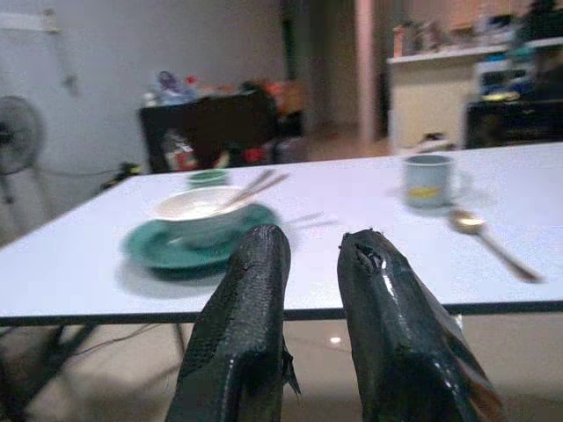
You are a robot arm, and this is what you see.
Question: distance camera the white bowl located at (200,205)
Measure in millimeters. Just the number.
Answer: 602

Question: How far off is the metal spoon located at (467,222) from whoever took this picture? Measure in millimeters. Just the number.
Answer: 502

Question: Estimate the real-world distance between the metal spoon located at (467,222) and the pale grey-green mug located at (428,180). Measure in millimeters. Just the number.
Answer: 100

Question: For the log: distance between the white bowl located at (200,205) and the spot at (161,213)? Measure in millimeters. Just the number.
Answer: 64

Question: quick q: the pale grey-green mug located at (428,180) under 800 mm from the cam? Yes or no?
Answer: yes

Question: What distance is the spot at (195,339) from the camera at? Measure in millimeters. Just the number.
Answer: 63

